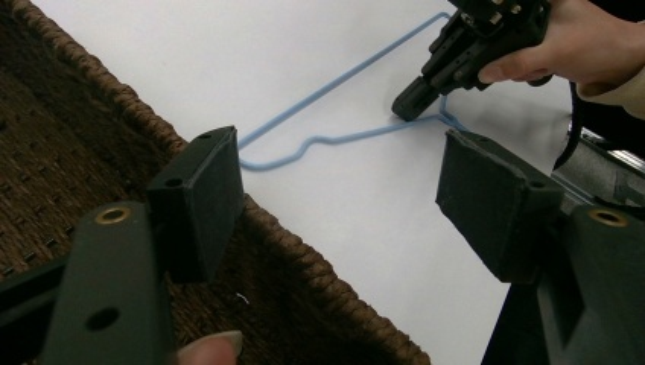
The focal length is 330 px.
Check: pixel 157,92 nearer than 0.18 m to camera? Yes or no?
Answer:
No
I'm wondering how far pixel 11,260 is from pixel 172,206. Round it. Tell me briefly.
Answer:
Measured point to point, pixel 172,206 and pixel 11,260 are 0.19 m apart.
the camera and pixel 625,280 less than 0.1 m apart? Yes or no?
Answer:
Yes
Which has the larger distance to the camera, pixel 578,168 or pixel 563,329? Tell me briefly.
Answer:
When pixel 578,168 and pixel 563,329 are compared by camera distance, the farther is pixel 578,168.
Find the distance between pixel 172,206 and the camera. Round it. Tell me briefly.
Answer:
Pixel 172,206 is at a depth of 0.08 m.
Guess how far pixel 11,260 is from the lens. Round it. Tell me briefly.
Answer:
Pixel 11,260 lies at roughly 0.19 m from the camera.
